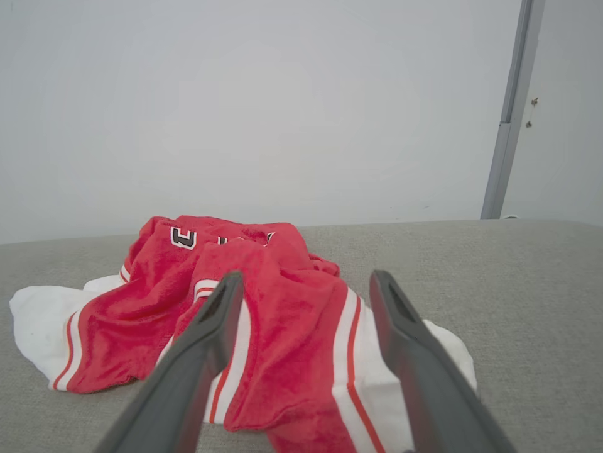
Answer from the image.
- Camera distance of the garment near (274, 314) in mm?
- 192 millimeters.
- Give me the range from the camera to the spot at pixel (118, 104). I need it in mm.
- 505 millimeters.
- Checking: how far is the spot at pixel (176, 241) from my camera right now in mm?
- 284 millimeters.
